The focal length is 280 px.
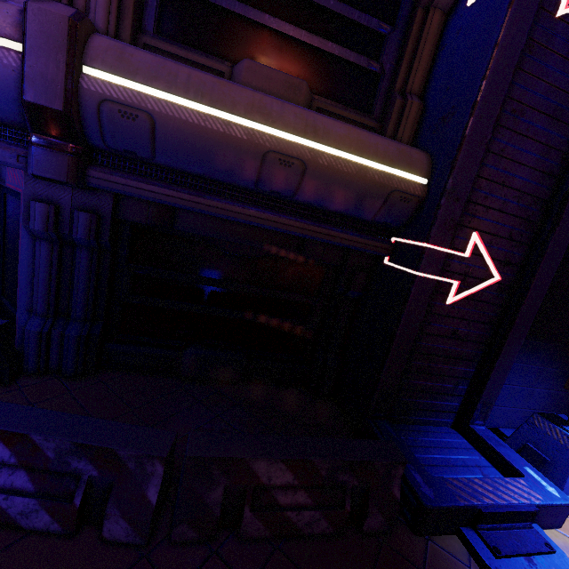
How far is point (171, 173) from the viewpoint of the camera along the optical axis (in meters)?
3.90

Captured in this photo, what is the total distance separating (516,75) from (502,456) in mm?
5651

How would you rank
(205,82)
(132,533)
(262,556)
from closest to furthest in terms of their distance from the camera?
(132,533), (262,556), (205,82)

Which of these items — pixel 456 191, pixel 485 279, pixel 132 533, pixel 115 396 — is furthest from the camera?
pixel 485 279

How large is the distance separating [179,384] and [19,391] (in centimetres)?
215

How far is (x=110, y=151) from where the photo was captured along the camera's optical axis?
3.62 m

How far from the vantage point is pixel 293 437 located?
3213 millimetres

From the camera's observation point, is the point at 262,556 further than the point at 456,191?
No

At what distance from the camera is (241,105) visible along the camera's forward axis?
349cm

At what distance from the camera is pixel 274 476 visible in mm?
2953

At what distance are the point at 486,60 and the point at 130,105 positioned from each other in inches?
173

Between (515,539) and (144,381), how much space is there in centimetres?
557

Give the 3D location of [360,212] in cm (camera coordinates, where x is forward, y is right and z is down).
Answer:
(436, 116, -111)

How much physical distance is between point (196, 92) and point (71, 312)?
373 cm

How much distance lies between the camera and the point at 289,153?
3697 millimetres

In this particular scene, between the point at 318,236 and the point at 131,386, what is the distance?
391cm

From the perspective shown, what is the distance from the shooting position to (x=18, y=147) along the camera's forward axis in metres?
3.43

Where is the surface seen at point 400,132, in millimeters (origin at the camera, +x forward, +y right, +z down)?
(4582, 1869, -2441)

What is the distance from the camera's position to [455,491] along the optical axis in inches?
142

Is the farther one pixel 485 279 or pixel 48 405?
pixel 485 279

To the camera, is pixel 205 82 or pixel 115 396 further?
pixel 115 396

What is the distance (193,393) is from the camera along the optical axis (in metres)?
4.88

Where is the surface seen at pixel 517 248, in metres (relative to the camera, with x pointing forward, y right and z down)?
(4.63, 3.80, -0.59)
